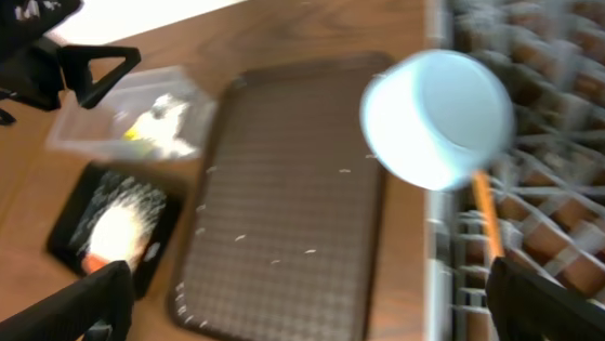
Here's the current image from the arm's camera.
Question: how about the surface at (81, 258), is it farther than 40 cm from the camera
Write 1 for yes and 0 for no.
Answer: 1

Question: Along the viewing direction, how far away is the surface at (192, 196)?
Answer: The surface at (192, 196) has a depth from the camera of 56.9 cm.

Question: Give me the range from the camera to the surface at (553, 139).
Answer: The depth of the surface at (553, 139) is 33.4 cm.

